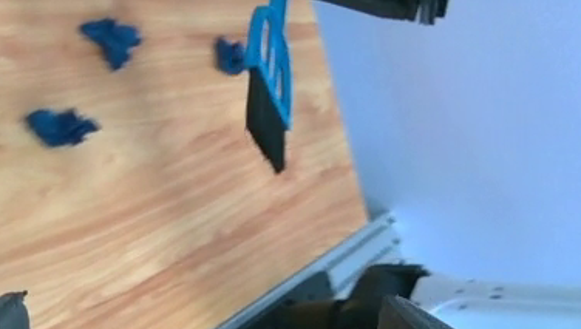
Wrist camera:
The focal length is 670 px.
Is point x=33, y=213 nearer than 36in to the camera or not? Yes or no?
yes
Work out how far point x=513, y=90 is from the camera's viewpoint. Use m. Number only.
0.827
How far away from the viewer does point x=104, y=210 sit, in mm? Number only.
502
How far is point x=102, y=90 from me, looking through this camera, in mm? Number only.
524
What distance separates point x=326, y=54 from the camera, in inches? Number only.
36.5
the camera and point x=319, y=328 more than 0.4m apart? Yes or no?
yes
